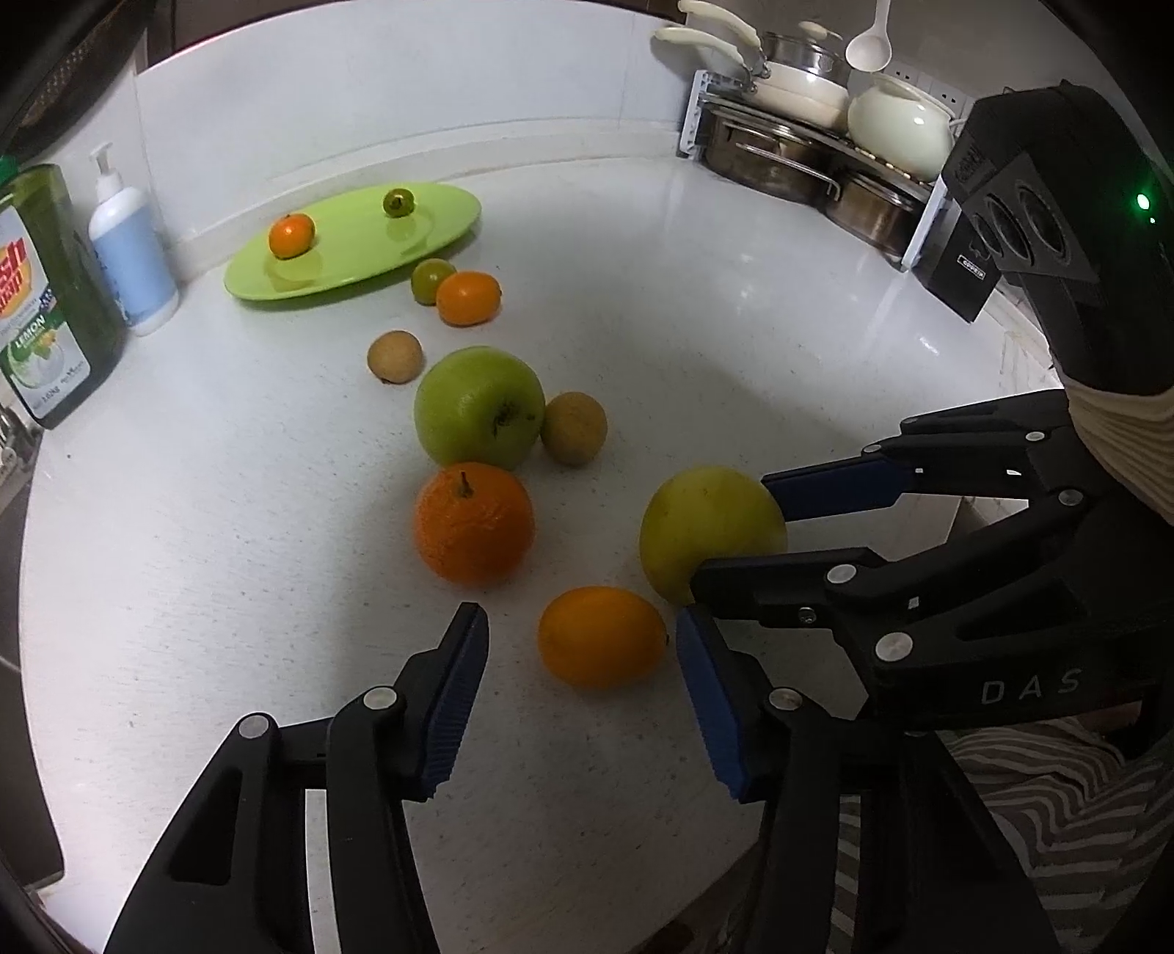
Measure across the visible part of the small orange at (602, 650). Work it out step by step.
Actual size: about 3.1 cm
Edges: (602, 585), (602, 691)
Size in the image = 691 - 585 = 106 px
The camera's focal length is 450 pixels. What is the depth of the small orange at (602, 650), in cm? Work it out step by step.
Distance = focal length * actual size / size in the image = 450 * 3.1 / 106 = 13.2 cm
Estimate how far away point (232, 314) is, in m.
0.24
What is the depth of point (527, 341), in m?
0.23
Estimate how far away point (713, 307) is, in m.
0.28
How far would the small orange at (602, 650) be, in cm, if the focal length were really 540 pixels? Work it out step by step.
Distance = focal length * actual size / size in the image = 540 * 3.1 / 106 = 15.8 cm
